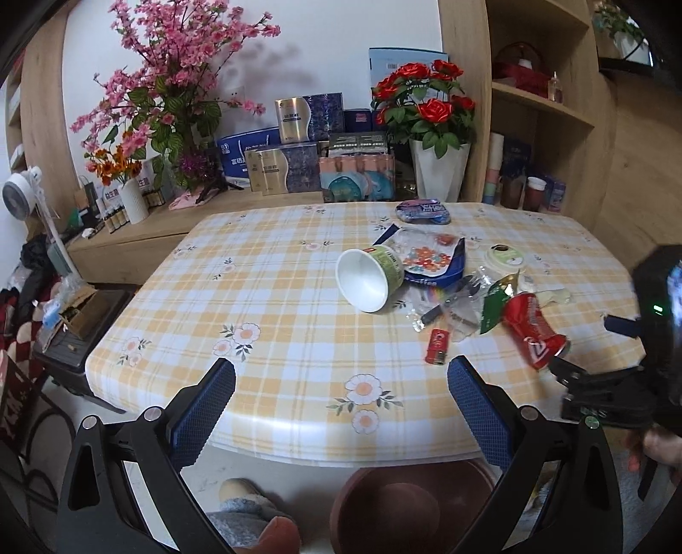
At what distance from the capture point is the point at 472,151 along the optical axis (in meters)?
0.59

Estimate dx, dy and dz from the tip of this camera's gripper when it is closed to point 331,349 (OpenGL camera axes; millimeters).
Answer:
(-9, -45, -179)

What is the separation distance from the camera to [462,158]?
0.59 metres

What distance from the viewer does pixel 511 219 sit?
57.1 centimetres

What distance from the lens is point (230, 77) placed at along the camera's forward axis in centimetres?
73.9

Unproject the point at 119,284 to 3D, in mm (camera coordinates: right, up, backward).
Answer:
(-1082, -7, -962)

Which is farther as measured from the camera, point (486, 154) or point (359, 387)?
point (486, 154)

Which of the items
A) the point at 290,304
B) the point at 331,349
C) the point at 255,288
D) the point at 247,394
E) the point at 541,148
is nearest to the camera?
the point at 247,394

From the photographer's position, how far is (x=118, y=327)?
0.35 m

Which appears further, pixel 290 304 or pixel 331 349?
pixel 290 304

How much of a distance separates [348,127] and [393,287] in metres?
0.69

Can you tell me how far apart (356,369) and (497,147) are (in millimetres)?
689

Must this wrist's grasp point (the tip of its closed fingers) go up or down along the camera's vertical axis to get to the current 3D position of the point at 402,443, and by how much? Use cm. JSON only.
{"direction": "down", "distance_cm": 12.4}

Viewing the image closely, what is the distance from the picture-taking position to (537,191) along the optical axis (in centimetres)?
61.0

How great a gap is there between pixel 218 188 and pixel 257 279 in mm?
741

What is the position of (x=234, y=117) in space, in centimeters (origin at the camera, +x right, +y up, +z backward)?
(-42.9, 67.8, -85.4)

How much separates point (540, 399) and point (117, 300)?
1221 mm

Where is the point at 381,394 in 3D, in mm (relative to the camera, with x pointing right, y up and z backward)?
(45, -118, -259)

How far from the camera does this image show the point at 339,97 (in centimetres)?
66.5

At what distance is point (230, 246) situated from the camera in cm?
53.1

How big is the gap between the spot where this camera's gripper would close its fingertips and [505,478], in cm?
9.9

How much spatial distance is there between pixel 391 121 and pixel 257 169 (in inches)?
18.78

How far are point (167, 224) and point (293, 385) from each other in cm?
84.3

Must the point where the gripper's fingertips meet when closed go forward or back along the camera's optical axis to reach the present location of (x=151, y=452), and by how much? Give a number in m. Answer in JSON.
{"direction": "back", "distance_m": 0.083}

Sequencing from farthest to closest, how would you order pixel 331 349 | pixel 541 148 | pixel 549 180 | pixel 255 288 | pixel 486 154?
pixel 541 148
pixel 549 180
pixel 486 154
pixel 255 288
pixel 331 349

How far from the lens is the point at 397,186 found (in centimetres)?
80.4

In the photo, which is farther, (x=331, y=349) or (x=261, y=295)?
(x=261, y=295)
